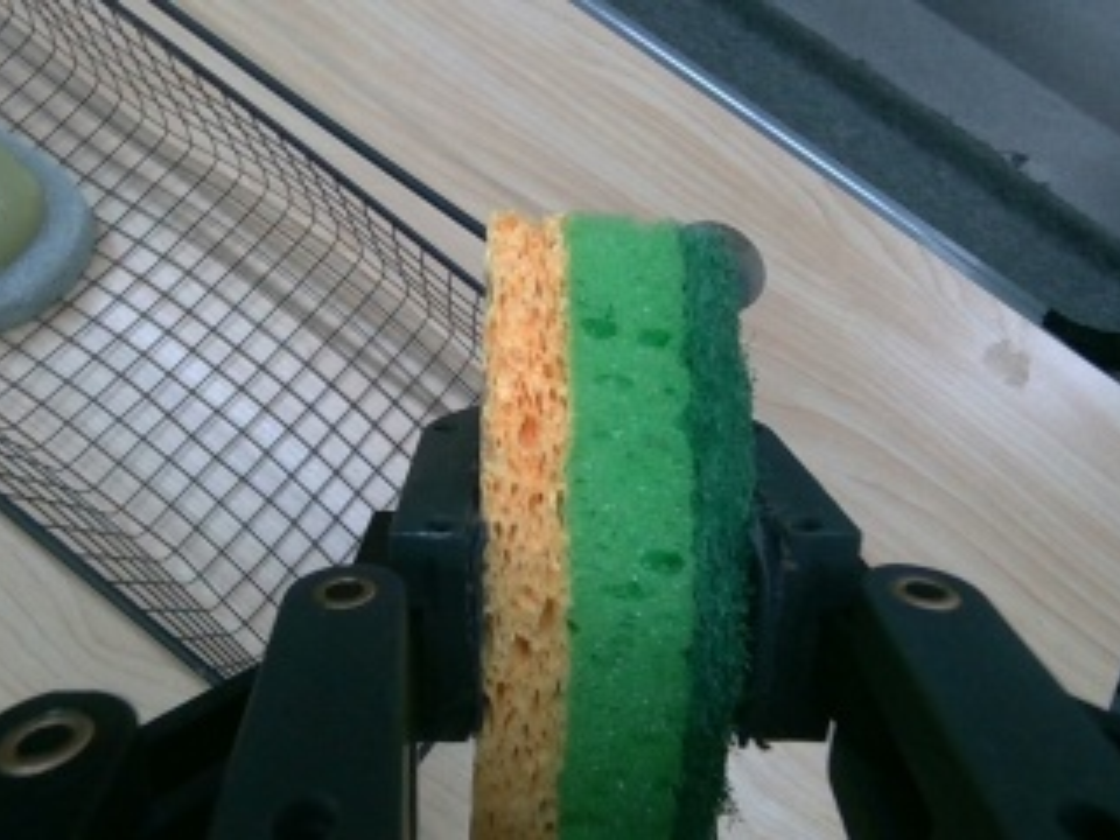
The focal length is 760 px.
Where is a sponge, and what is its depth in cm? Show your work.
Position in the image: (617, 477)
Endpoints: (488, 523), (743, 530)
Size in pixels = √((743 - 488)² + (530 - 523)²) = 255 px
True size ≈ 2.6 cm
Depth = focal length × true size / size in pixels = 760 × 2.6 / 255 = 7.7 cm
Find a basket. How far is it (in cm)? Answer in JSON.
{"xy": [180, 425], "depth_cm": 29.9}
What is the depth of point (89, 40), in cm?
34.6
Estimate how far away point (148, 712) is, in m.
0.27
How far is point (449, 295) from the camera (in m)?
0.33
